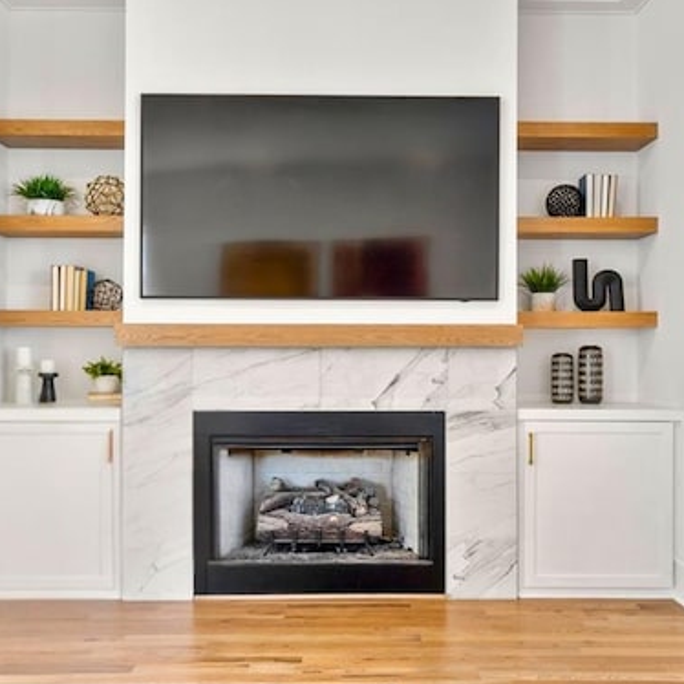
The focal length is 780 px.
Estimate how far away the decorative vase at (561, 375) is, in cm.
370.7
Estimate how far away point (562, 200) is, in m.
3.74
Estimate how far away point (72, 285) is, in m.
3.71
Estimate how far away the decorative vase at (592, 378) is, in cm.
366.6
